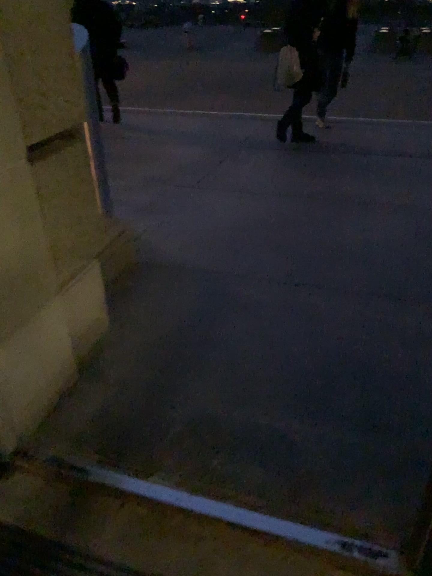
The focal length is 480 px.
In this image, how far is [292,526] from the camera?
146cm

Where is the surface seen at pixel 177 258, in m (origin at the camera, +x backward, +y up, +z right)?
(-3.05, 0.15, -0.24)

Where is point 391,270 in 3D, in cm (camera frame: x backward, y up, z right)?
(-284, 7, 105)

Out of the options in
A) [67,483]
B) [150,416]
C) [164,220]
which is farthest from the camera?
[164,220]

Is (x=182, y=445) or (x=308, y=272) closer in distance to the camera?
(x=182, y=445)

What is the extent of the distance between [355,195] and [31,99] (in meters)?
2.97

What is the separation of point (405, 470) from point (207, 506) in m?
0.68

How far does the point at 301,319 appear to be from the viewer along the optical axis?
243cm

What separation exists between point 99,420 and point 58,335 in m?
0.37

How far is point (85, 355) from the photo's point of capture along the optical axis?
2068mm

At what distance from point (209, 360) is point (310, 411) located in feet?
1.71

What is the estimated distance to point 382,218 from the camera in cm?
351

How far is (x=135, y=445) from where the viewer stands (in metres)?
1.75

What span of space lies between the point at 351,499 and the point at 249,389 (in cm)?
60

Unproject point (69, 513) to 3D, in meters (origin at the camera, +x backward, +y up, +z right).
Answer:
(-1.57, -0.76, -0.48)

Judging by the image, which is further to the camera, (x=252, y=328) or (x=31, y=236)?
(x=252, y=328)

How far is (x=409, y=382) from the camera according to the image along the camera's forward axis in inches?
78.8

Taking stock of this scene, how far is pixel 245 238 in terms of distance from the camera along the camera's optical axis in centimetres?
329

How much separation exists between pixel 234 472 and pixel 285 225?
2163mm

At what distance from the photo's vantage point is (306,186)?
4152 millimetres

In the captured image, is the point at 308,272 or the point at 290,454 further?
the point at 308,272

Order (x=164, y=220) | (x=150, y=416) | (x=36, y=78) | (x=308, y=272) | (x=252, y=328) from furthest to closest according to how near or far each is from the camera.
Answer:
(x=164, y=220), (x=308, y=272), (x=252, y=328), (x=150, y=416), (x=36, y=78)

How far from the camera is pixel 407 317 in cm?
241
